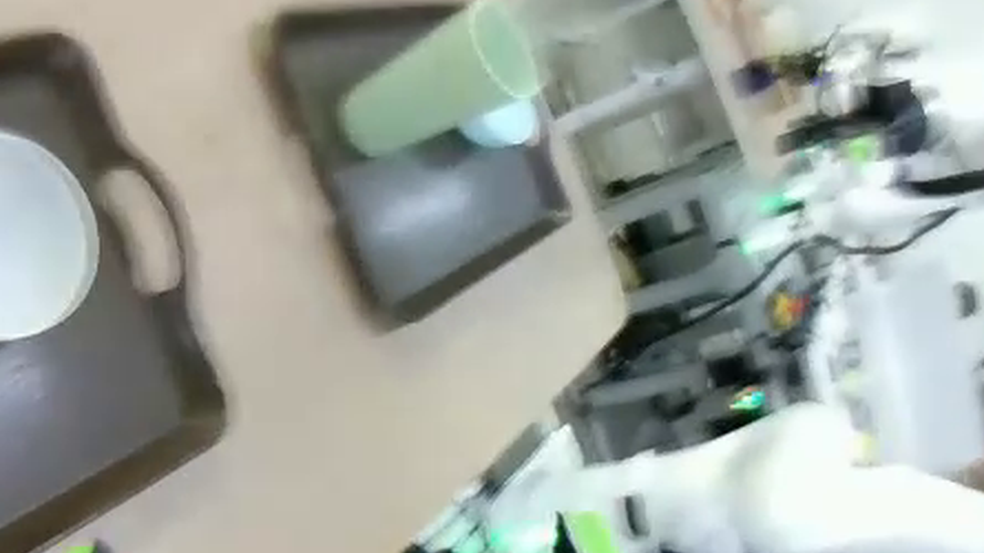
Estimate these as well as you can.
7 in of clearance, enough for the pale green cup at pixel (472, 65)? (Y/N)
Y.
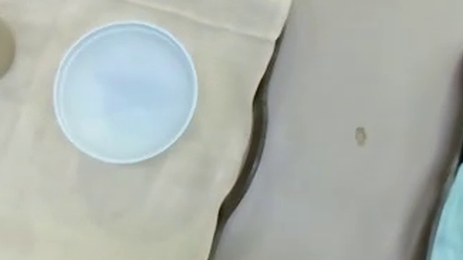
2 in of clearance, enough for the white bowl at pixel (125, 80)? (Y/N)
N.
